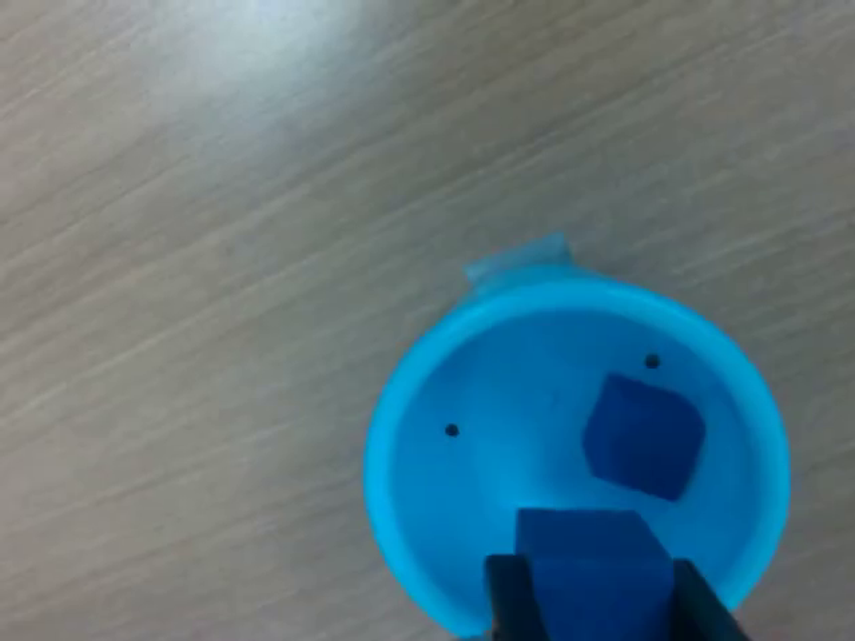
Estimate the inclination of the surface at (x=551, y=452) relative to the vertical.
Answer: 89°.
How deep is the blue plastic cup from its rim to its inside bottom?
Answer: 2.7 in.
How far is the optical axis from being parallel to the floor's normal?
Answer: 14°.
